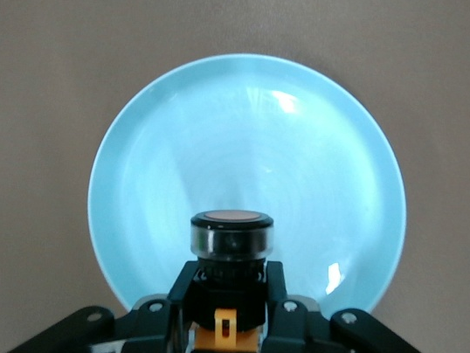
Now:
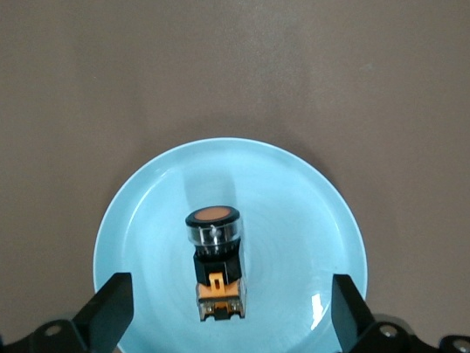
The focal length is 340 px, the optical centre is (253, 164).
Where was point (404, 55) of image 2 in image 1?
out of view
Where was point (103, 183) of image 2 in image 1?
[95, 122]
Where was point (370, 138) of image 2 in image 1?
[407, 52]
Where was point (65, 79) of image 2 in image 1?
[42, 0]
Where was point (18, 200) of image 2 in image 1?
[2, 146]
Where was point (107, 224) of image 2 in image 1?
[101, 165]
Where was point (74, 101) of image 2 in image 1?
[56, 27]
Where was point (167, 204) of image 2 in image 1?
[169, 141]
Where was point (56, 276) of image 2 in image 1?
[50, 230]
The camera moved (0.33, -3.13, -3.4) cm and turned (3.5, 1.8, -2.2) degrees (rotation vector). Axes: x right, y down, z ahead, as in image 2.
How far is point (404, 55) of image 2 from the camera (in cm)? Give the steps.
In image 1: out of view, so can't triangulate
Estimated depth ≈ 23.1 cm
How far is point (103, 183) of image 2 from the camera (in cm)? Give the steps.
In image 1: (95, 122)
Lens distortion: small
Corrected for the turn = (95, 122) rotated by (-3.5, -1.8, 2.2) degrees = (84, 136)
Disparity in y = 136 - 183 = -47 px
Pixels from centre = 136 - 164 = -28 px
Depth = (focal length * move down - pixels from centre * move ahead) / disparity = (340 * (-3.13) - (-28) * (-3.4)) / (-47) = (-1064.2 - 95.2) / (-47) = -1159.4 / (-47) = 24.7 cm
